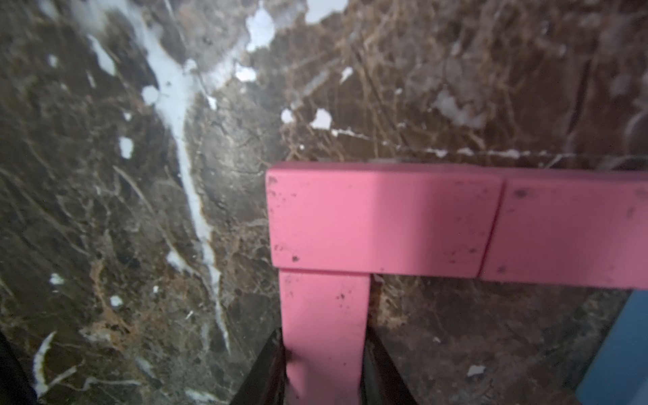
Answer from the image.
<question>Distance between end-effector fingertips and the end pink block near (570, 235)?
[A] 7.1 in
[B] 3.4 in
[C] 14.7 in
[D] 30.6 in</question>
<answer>B</answer>
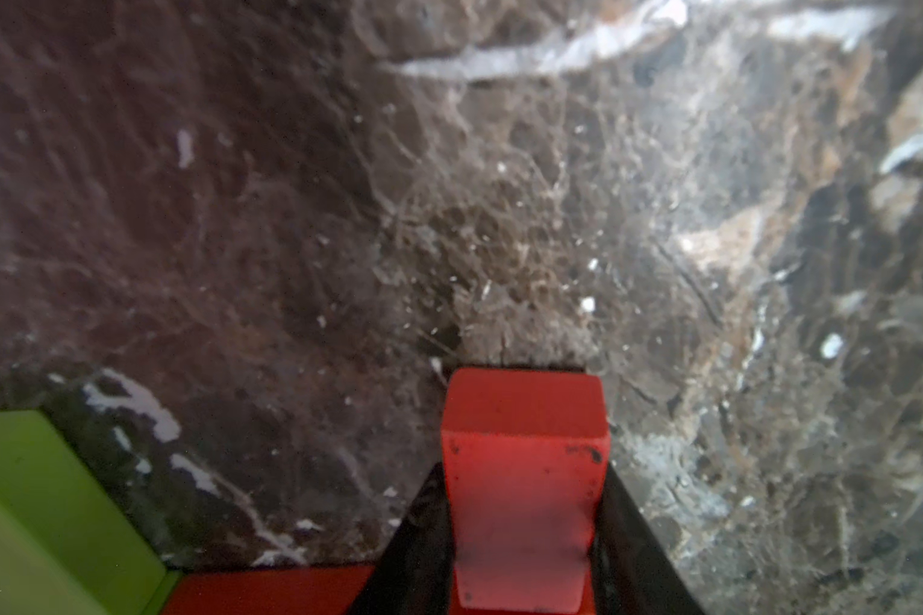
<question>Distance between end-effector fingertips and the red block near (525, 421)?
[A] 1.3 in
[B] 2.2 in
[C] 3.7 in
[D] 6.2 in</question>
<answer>A</answer>
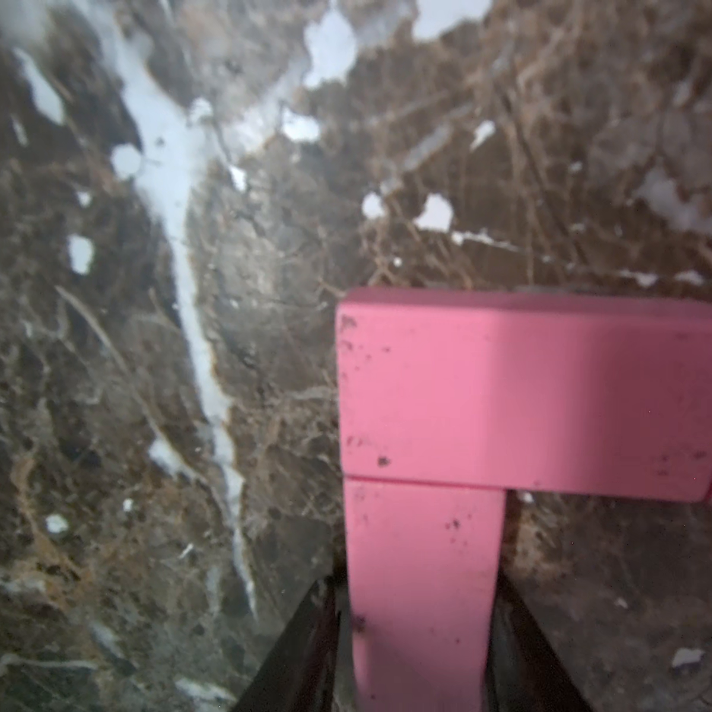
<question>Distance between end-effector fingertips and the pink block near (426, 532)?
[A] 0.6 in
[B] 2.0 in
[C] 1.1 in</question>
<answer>C</answer>
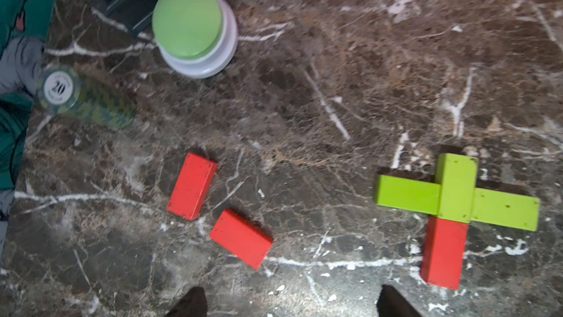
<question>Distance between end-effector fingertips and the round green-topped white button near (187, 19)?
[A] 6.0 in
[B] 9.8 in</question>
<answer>B</answer>
